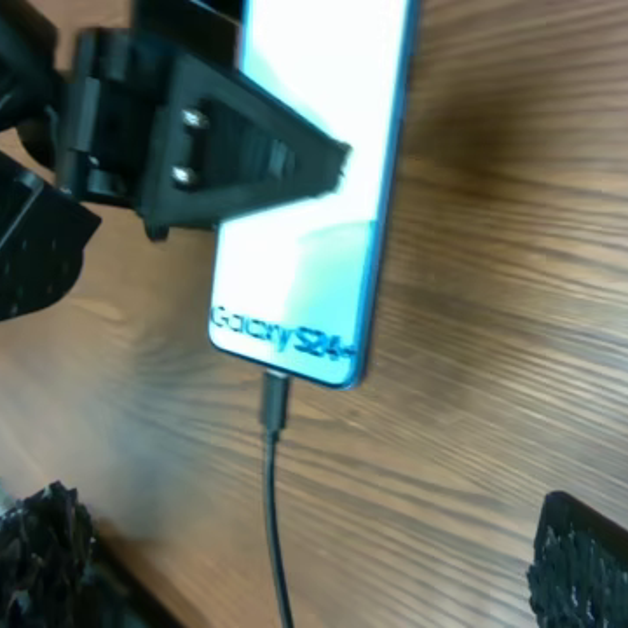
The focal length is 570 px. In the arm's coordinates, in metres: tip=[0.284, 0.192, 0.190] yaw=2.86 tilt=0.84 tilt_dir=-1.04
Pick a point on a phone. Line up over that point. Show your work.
Phone: pixel (328, 51)
Spot straight below the gripper: (604, 429)
Error right in the picture ≈ -0.049 m
Error up in the picture ≈ 0.133 m
Picture right, in the arm's axes = (cos(yaw), sin(yaw)) = (cos(2.86), sin(2.86)) = (-0.961, 0.278)
Picture up, in the arm's axes = (-sin(yaw), cos(yaw)) = (-0.278, -0.961)
Move = error right * picture right + error up * picture up = -0.049 * (-0.961, 0.278) + 0.133 * (-0.278, -0.961) = (0.010, -0.141) m
Target = tip + move = (0.284, 0.192) + (0.010, -0.141) = (0.294, 0.051) m
Length of the move = sqrt(0.010^2 + (-0.141)^2) = 0.141 m
Already lined up (within 0.02 m)? 0.141 >= 0.02, so no
